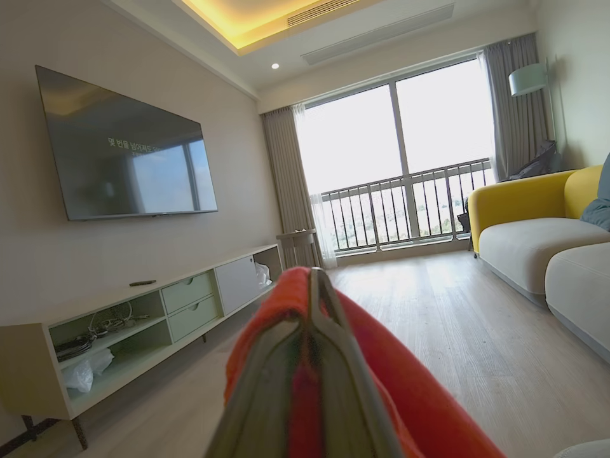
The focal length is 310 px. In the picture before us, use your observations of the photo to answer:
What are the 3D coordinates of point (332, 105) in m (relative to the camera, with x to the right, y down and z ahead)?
(0.325, -1.479, 3.789)

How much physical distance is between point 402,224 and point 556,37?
83.85 inches

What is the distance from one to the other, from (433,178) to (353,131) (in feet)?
3.469

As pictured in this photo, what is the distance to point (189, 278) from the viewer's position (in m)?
1.743

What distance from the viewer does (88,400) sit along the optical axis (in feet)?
3.742

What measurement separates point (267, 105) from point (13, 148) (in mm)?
2793

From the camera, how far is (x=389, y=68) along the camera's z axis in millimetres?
3281

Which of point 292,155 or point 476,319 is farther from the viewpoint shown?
point 292,155

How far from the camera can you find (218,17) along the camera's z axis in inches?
104.52

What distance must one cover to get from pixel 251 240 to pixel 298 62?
195.7cm

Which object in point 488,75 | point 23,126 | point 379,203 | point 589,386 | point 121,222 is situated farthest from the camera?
point 379,203

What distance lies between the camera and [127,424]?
1259 millimetres

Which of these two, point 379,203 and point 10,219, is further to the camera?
point 379,203

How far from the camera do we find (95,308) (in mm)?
1215

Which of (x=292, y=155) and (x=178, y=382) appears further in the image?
(x=292, y=155)

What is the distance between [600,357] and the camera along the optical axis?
3.577ft

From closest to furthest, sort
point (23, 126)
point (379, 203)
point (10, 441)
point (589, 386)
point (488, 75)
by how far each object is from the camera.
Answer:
point (589, 386) < point (10, 441) < point (23, 126) < point (488, 75) < point (379, 203)

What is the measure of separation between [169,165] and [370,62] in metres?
2.406

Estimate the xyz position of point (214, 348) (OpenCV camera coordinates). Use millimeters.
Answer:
(-553, 729, 1918)

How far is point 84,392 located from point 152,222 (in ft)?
3.606

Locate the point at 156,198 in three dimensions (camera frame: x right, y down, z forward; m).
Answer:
(-0.951, -0.192, 2.009)

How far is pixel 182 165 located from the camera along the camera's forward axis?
7.515 ft

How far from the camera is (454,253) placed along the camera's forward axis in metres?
3.293
